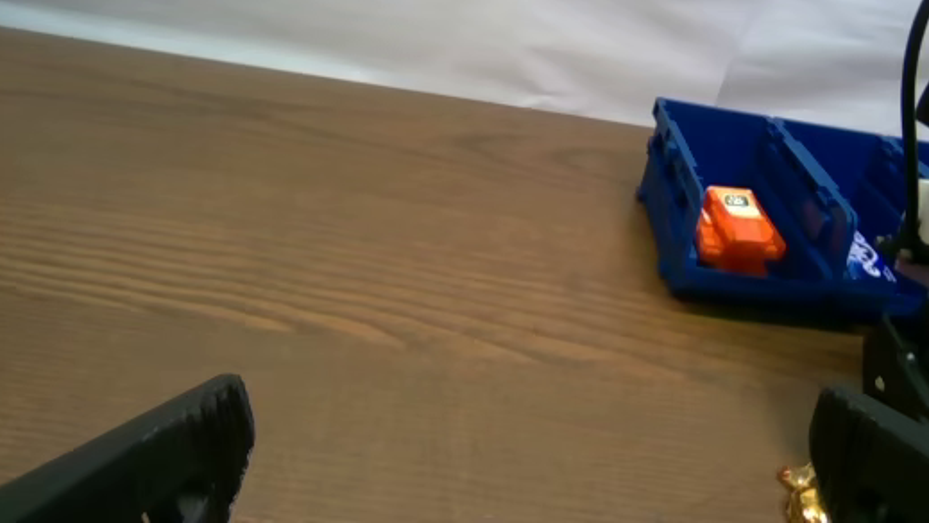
Determine the axial distance between the fingertips and the orange candy @ (740, 242). Answer in a sentence. I'd say 273 mm.
how much do we shift the wrist sideways to center the fingers on the orange candy @ (740, 242)
Tell me briefly. 130 mm right to line up with the orange candy @ (740, 242).
